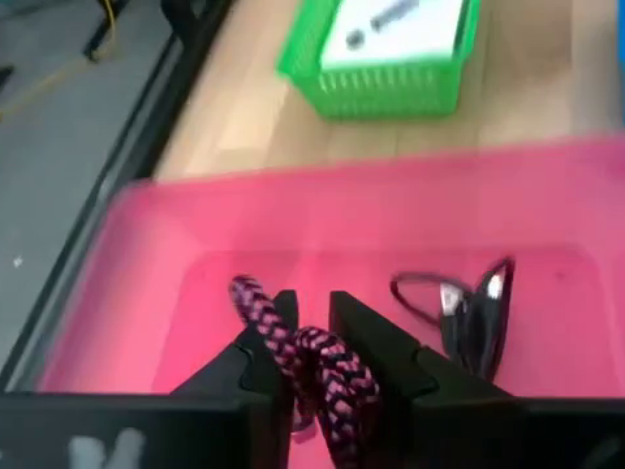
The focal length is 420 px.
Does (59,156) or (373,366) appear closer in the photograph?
(373,366)

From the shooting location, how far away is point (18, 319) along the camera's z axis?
1.67 meters

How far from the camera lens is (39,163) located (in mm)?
2217

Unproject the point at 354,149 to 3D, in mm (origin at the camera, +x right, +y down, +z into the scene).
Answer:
(28, -57, 287)

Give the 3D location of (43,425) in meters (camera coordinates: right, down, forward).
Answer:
(-0.023, 0.017, 0.034)

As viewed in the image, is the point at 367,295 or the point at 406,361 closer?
the point at 406,361

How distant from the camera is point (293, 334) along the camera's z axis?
3.09 inches

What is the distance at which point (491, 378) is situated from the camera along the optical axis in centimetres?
17.5

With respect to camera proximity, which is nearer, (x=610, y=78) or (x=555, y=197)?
(x=555, y=197)

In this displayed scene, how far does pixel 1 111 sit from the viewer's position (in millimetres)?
2727

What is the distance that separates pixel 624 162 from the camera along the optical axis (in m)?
0.16

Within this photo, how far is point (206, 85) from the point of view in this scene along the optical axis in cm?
38.2

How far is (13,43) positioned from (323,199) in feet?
13.75

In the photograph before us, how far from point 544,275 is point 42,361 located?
301 mm

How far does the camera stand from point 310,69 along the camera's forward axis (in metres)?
0.26

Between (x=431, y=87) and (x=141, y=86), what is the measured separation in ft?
7.54

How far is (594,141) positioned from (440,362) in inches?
5.36
